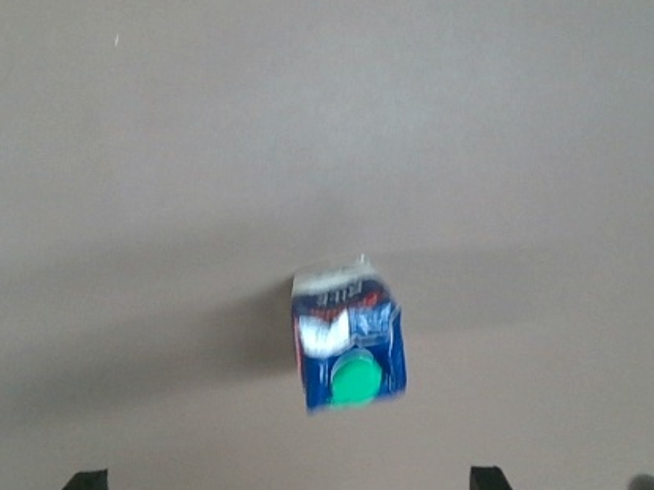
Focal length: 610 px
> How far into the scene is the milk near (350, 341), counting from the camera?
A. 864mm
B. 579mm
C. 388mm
C. 388mm
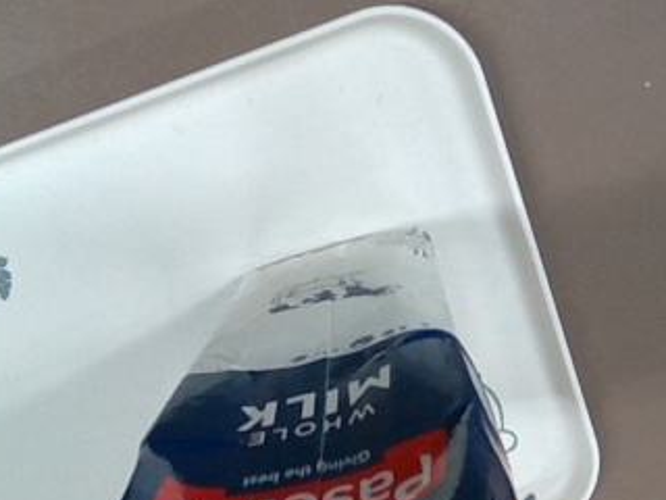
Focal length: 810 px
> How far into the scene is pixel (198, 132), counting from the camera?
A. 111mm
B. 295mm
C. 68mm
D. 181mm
B. 295mm
